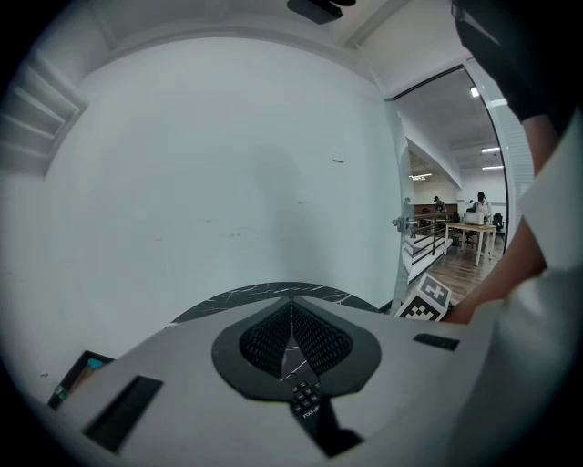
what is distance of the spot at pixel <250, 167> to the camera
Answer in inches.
25.4 inches
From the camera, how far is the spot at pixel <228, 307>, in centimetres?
51.8 centimetres
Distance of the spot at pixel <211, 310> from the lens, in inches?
19.4 inches
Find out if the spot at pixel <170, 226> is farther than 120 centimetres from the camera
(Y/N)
N
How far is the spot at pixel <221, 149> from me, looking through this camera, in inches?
22.9 inches
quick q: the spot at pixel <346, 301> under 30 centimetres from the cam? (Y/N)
N
